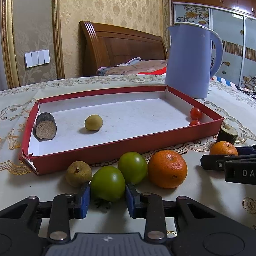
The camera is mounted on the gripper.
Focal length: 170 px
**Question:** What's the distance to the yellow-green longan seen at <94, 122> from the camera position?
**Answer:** Around 25.9 centimetres.

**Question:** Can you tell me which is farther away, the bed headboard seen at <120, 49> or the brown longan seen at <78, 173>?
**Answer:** The bed headboard.

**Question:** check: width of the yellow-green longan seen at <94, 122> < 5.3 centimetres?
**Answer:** Yes.

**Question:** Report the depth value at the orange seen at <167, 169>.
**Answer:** Around 15.8 centimetres.

